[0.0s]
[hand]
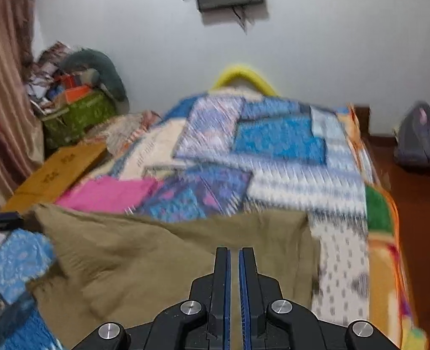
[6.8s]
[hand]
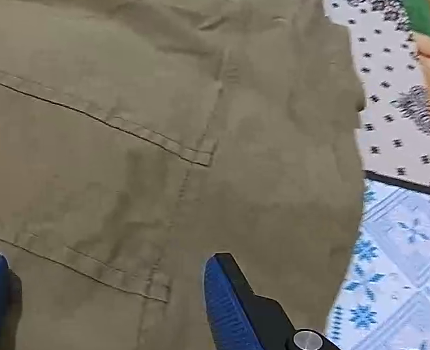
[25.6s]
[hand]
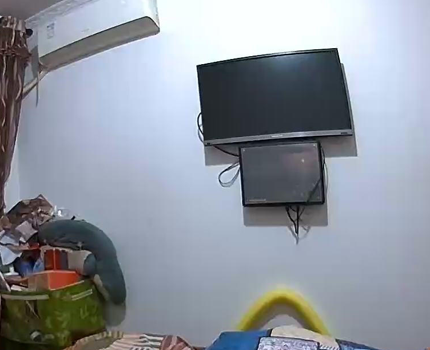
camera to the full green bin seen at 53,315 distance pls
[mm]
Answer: 1491
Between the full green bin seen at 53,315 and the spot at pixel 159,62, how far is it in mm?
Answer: 1487
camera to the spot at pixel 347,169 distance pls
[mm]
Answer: 1632
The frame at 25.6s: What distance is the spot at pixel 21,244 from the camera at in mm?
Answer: 1775
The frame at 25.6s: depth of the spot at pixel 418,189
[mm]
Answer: 1525
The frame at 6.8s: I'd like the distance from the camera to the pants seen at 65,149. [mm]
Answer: 138
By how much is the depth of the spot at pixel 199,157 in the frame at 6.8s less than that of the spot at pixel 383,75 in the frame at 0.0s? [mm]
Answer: 1129
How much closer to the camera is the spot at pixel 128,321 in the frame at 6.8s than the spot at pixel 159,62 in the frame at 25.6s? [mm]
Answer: 1839
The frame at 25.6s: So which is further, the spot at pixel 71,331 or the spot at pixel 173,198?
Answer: spot at pixel 173,198
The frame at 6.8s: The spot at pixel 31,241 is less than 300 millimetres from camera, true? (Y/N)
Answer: Y.
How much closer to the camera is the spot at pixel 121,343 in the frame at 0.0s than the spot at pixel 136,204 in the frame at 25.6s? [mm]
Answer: 1862
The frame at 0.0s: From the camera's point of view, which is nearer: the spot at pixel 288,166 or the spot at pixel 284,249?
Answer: spot at pixel 284,249
